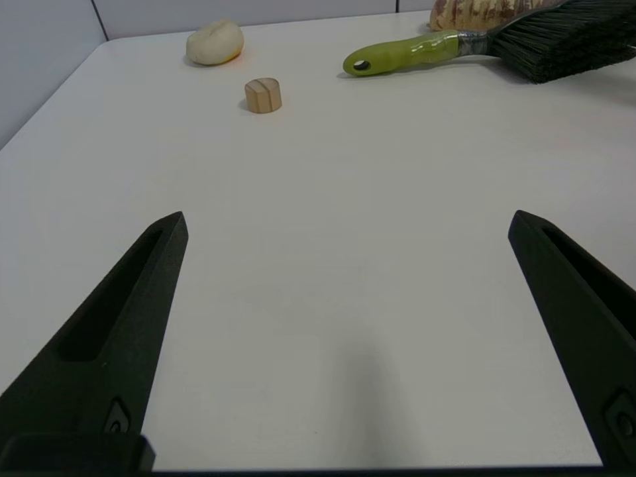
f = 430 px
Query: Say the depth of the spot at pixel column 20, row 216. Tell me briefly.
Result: The z-distance from the camera to the spot at pixel column 20, row 216 is 0.312 m.
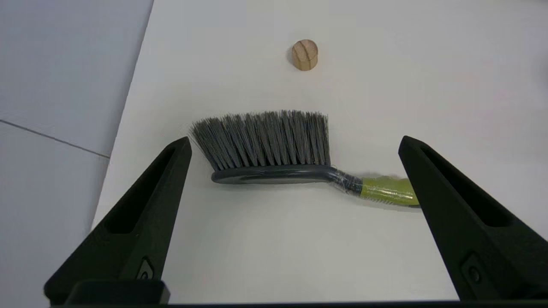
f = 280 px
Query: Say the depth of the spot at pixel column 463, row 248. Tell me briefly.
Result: The z-distance from the camera to the spot at pixel column 463, row 248 is 0.080 m.
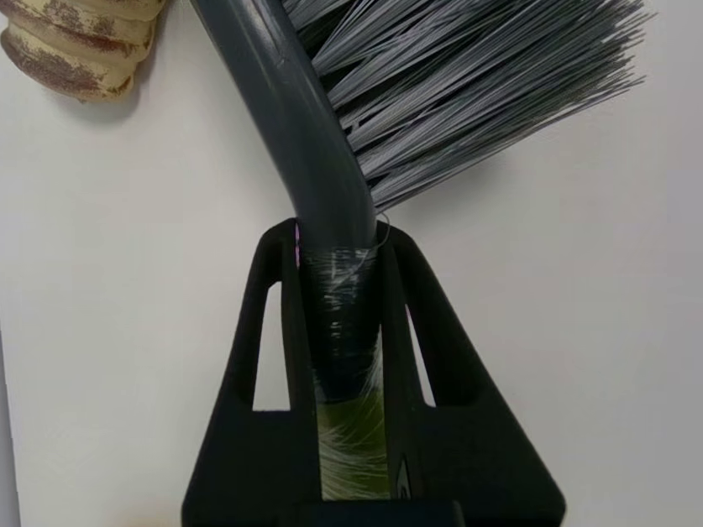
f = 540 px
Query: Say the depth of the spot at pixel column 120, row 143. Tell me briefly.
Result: The z-distance from the camera to the spot at pixel column 120, row 143 is 0.243 m.
